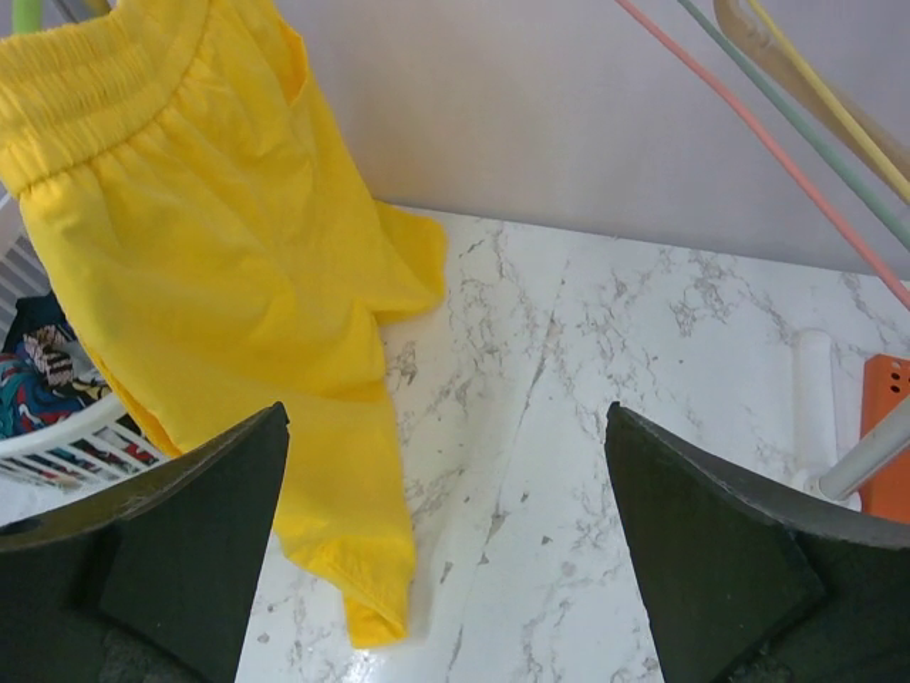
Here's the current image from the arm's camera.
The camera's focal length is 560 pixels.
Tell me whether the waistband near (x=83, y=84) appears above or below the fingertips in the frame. above
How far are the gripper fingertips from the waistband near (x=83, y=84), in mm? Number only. 225
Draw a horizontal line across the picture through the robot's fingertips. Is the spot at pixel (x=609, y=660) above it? no
